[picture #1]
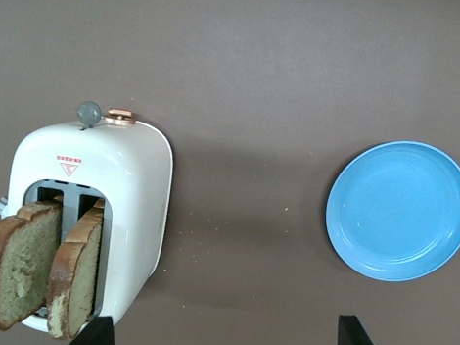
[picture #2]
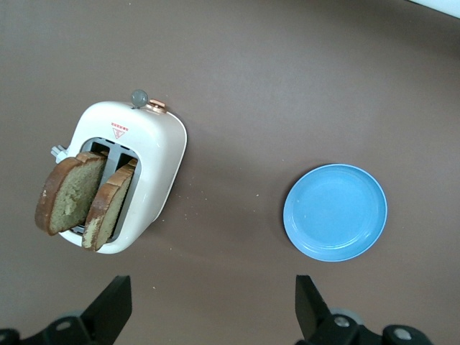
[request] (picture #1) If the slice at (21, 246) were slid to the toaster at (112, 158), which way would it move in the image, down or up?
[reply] up
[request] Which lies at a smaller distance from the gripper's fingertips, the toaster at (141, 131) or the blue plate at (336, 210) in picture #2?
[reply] toaster
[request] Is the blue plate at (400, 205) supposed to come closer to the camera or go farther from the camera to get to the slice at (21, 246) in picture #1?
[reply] closer
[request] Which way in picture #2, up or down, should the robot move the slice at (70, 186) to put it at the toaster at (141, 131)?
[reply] up
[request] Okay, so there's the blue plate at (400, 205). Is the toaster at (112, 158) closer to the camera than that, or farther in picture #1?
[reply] closer
